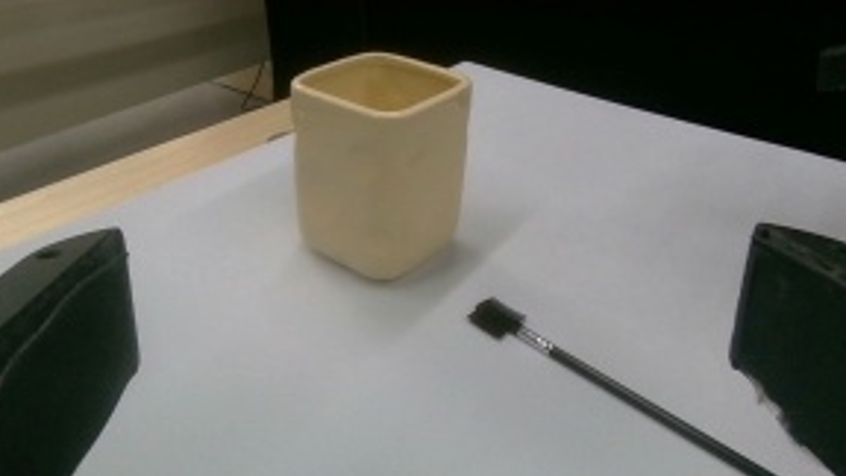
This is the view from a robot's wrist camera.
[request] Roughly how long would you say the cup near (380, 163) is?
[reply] About 14.0 cm
